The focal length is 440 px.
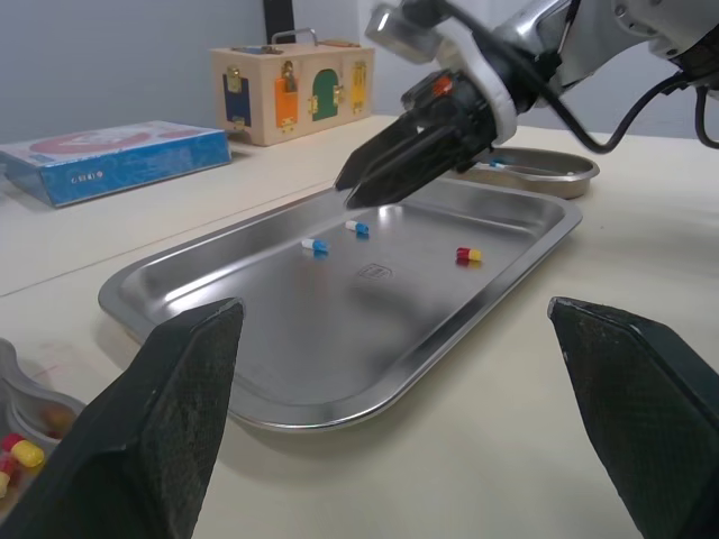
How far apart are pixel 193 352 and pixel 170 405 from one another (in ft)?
0.037

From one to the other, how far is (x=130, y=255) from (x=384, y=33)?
0.265m

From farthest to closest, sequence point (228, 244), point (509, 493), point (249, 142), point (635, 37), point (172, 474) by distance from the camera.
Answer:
point (249, 142) → point (228, 244) → point (635, 37) → point (509, 493) → point (172, 474)

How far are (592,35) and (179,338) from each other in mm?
302

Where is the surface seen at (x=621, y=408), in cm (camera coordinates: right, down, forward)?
(4.5, 2.4, 7.6)

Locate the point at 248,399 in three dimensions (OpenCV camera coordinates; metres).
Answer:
(-0.047, 0.053, 0.182)

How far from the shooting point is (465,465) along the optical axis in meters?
0.175

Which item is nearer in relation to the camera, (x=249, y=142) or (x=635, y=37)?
(x=635, y=37)

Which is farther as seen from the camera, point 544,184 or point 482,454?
point 544,184

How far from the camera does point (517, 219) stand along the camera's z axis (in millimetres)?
382

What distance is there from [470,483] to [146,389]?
0.142 meters

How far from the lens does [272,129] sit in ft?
2.253

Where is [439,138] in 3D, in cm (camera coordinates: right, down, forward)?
(4.5, -7.7, 25.9)

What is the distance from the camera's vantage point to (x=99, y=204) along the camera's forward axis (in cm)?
49.5

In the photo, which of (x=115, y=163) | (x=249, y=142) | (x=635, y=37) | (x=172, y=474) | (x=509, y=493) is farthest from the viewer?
(x=249, y=142)

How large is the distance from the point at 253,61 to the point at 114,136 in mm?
218

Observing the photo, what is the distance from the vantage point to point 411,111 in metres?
0.283

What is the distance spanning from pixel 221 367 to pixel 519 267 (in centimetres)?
22.0

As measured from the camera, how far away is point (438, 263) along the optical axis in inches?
13.19

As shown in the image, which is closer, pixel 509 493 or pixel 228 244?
pixel 509 493

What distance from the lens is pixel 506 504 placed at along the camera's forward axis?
0.156 metres

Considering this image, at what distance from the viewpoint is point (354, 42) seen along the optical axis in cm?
86.7

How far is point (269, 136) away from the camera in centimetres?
68.7
